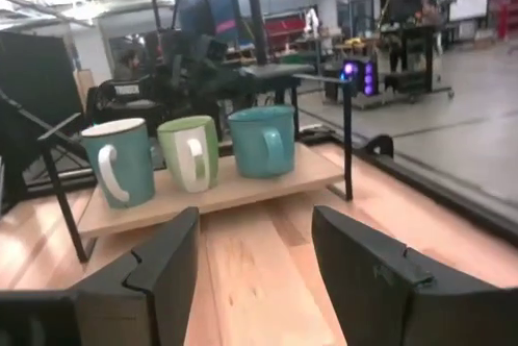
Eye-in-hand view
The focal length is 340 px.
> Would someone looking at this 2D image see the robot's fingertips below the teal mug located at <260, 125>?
Yes.
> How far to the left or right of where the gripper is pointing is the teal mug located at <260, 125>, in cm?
Roughly 4.3 centimeters to the right.
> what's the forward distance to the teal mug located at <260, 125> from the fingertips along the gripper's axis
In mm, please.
Around 390 millimeters to go.
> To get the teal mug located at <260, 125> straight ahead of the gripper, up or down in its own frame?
The gripper should go down.
